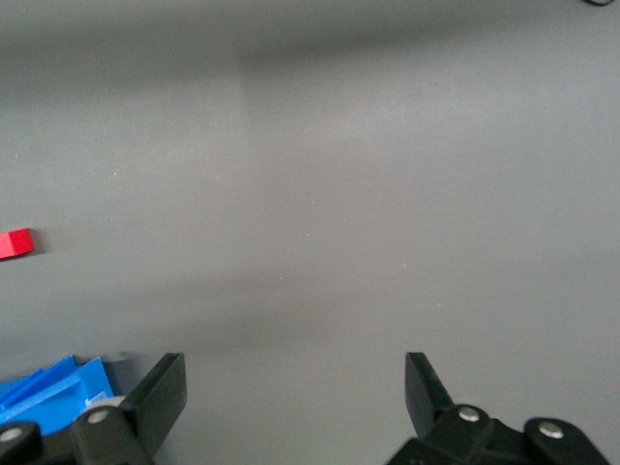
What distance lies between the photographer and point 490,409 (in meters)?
0.62

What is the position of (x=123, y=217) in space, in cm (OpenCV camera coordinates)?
(-28.7, -2.5, 56.7)

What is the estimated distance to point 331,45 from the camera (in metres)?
0.52

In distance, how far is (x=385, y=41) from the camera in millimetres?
514

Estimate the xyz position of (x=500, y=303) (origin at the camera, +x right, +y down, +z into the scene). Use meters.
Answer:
(0.296, 0.110, 0.587)

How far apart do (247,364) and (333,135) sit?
1.275 feet

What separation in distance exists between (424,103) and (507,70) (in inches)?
4.78

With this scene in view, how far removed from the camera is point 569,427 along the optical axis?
0.311 feet

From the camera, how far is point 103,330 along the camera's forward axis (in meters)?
0.60

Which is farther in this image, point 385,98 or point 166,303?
point 166,303

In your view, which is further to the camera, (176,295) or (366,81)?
(176,295)

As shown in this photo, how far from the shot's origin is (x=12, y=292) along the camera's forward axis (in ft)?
1.95

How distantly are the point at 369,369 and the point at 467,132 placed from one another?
39.7 centimetres

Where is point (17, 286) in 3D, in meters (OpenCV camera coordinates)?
(-0.469, 0.083, 0.591)

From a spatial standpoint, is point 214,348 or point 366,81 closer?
point 366,81

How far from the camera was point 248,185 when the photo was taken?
555 millimetres

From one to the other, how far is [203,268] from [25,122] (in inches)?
13.09

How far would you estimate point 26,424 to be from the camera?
10.1cm

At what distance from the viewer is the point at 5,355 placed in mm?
614

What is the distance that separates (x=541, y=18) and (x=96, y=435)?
0.65 metres

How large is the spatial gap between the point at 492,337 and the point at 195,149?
0.55 metres
